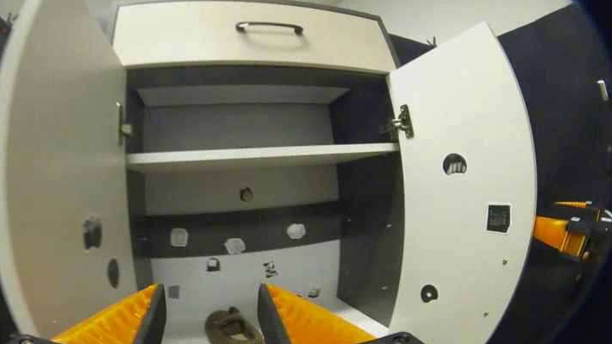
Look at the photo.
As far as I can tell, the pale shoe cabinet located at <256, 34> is 39.2 centimetres from the camera.
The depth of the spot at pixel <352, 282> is 65.5 centimetres.
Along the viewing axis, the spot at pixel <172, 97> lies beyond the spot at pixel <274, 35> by 9.2 centimetres.
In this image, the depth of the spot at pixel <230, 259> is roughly 61.3 centimetres.
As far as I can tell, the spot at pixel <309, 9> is 44.6 centimetres from the camera.
